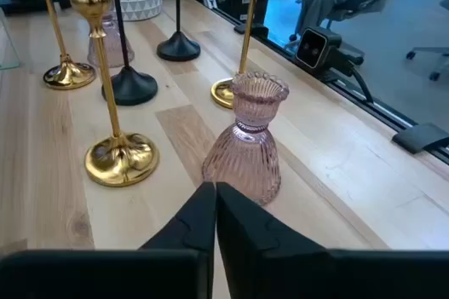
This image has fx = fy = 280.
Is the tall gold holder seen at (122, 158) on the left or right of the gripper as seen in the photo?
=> Left
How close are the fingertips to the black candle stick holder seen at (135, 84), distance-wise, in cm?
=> 25.2 cm
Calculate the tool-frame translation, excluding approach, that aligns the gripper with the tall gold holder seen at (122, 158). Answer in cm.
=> Left 7.0 cm / down 3.4 cm
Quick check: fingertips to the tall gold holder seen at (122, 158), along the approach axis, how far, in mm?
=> 125 mm
